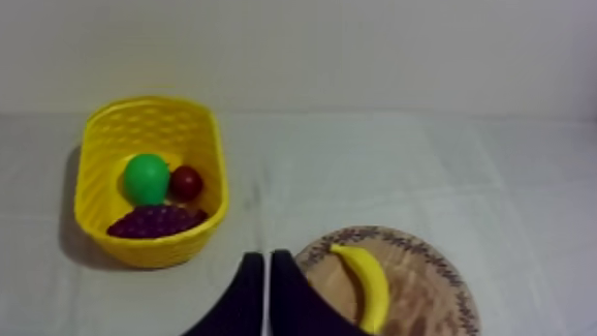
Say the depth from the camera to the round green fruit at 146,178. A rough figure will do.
Roughly 55 centimeters.

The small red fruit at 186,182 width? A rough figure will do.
About 5 centimeters across.

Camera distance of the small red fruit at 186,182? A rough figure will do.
I'd estimate 58 centimeters.

